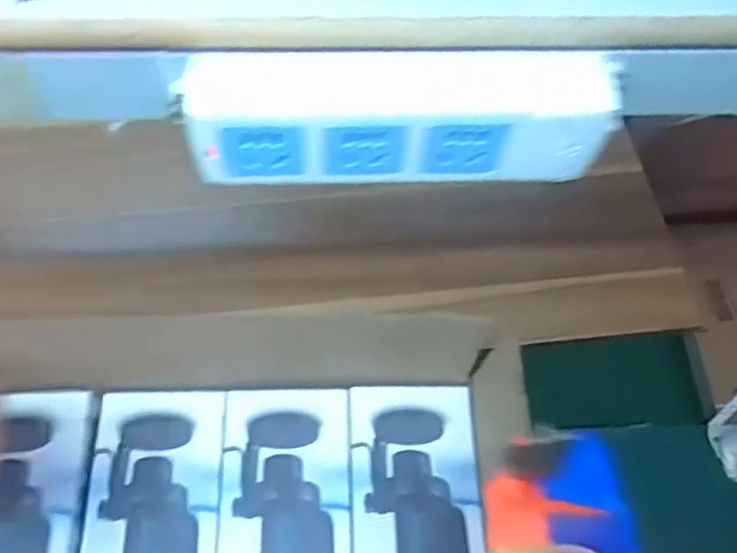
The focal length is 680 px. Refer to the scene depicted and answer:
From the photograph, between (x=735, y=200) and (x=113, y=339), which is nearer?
(x=113, y=339)

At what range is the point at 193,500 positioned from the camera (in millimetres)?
594

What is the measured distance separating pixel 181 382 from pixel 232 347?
0.058 m

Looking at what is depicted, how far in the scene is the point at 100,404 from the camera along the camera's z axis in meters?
0.627

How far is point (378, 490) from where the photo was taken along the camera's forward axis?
60.3cm

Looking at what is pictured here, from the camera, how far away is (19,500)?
0.576 metres

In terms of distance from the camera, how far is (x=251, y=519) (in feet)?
1.927

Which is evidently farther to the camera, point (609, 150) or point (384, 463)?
point (609, 150)

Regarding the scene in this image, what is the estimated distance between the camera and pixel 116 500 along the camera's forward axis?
0.593 m

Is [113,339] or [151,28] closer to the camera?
[151,28]

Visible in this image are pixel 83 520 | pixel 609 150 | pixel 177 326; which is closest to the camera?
pixel 83 520

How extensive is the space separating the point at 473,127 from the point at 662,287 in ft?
2.273

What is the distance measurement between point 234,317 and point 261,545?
0.209 m

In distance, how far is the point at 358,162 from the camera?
0.961ft

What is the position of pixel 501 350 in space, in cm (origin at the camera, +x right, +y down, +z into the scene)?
(10.9, 6.1, 56.3)

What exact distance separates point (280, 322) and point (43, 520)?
0.878 feet

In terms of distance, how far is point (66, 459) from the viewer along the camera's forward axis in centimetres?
59.8

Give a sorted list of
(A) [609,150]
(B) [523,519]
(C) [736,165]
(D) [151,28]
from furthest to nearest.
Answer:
1. (C) [736,165]
2. (A) [609,150]
3. (B) [523,519]
4. (D) [151,28]

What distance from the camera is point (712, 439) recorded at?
807 mm

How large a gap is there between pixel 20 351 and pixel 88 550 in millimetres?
181

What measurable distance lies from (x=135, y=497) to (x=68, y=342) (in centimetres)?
15.0

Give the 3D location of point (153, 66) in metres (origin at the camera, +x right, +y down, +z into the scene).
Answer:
(-0.088, -0.086, 0.275)

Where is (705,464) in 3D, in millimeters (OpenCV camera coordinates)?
(387, 217, 790)
